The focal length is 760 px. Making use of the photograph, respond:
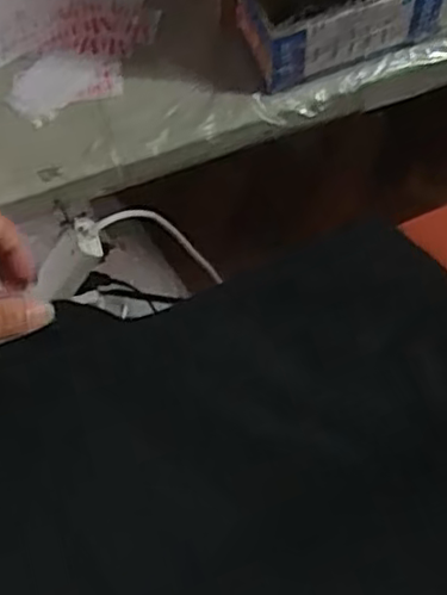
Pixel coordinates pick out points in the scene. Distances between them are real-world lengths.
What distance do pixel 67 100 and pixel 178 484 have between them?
36.9 centimetres

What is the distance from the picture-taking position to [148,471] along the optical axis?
409mm

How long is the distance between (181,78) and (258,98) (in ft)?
0.226

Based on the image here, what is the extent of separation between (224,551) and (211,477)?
37 mm

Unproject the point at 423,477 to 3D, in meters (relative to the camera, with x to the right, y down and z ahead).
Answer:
(0.102, 0.091, 0.394)

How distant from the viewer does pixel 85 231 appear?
693mm

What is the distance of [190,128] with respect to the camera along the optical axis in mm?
631

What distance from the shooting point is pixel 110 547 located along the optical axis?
0.404 metres

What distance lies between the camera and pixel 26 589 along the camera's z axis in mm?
402

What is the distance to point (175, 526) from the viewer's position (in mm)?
405

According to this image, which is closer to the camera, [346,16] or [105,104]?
[346,16]

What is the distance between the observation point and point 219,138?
63.3 centimetres

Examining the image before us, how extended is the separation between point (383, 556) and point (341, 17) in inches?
15.25

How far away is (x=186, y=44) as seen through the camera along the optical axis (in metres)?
0.647

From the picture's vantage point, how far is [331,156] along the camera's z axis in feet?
3.350

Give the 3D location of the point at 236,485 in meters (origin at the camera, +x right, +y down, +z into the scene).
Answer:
(0.007, 0.097, 0.406)

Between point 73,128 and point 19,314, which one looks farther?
point 73,128

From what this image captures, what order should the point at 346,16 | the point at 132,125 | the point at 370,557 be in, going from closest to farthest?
the point at 370,557, the point at 346,16, the point at 132,125

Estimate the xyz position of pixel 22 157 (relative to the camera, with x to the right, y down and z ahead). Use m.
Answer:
(-0.163, -0.114, 0.621)

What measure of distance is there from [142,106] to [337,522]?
38.3 centimetres

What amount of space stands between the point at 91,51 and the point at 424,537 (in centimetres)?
48.2

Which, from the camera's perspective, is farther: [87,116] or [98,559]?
[87,116]

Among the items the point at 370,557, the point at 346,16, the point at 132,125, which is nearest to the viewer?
the point at 370,557
